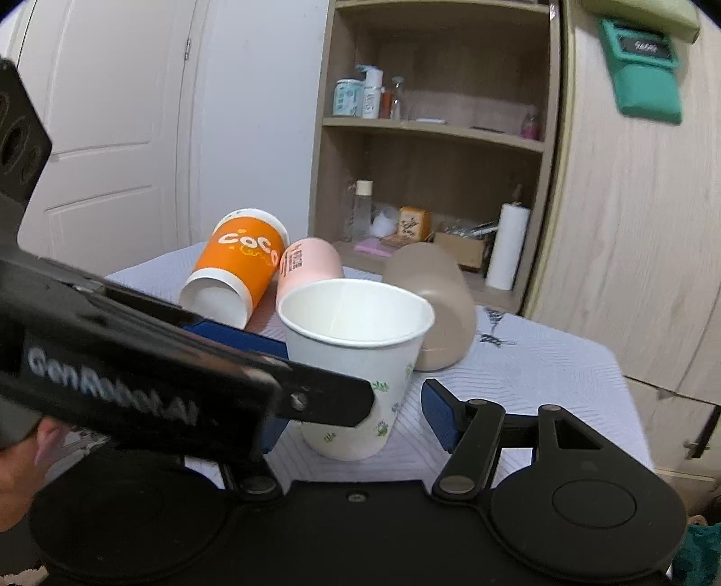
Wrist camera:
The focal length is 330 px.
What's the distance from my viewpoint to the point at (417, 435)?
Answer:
19.1 centimetres
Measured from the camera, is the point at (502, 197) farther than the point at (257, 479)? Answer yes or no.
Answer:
yes
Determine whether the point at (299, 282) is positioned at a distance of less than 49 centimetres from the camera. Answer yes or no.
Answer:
yes
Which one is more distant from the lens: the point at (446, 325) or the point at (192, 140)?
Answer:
the point at (192, 140)
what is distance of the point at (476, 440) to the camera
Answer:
7.4 centimetres
